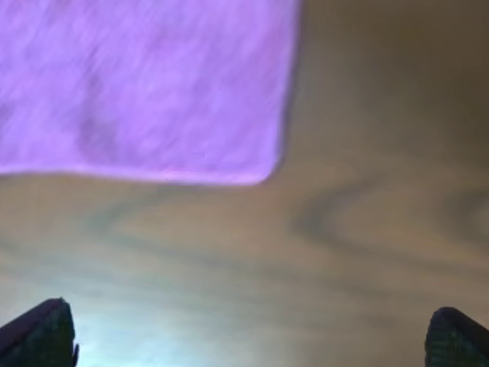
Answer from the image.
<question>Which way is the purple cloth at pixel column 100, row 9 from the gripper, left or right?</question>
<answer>Left.</answer>
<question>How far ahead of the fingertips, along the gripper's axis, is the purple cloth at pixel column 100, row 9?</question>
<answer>11 in.</answer>
